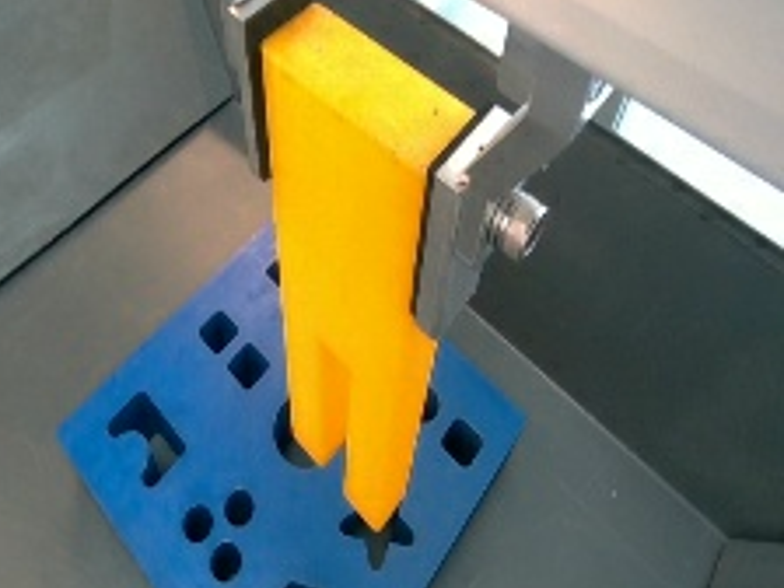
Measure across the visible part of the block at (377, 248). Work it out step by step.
Real size ≈ 14.5 cm
Opposite edges: (362, 33), (397, 504)
Size in pixels = √((397 − 362)² + (504 − 33)²) = 472 px
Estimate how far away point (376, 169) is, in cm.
11.9
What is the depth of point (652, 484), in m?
0.408
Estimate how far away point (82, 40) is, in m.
0.511
